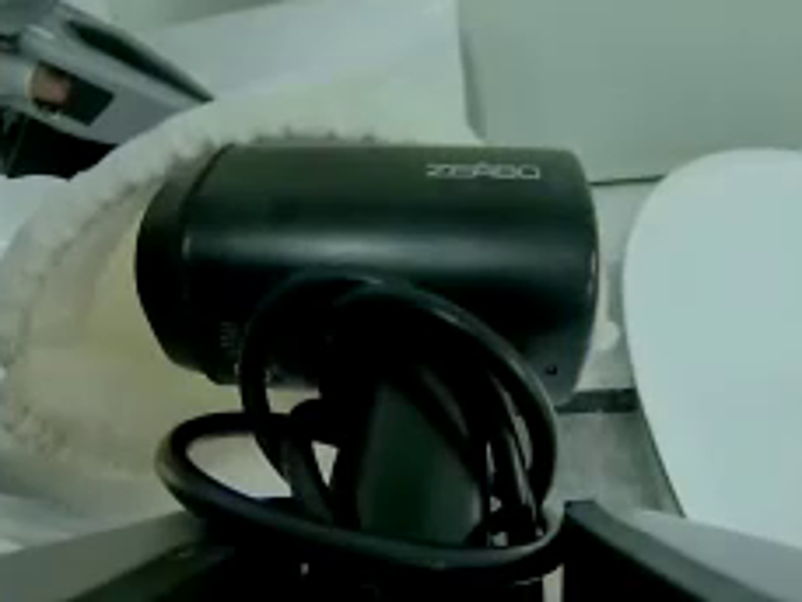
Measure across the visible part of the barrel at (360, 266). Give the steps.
Physical span ~ 11.3 cm
Opposite edges: (137, 257), (595, 276)
Apparent span = sqrt((595 - 137)**2 + (276 - 257)**2) = 458 px
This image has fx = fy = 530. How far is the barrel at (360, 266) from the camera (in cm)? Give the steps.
Distance = focal length * physical span / apparent span = 530 * 11.3 / 458 = 13.1 cm
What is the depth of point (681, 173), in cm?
51.6
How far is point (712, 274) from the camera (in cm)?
52.5
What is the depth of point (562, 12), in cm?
67.0
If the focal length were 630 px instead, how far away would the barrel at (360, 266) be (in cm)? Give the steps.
Distance = focal length * physical span / apparent span = 630 * 11.3 / 458 = 15.5 cm
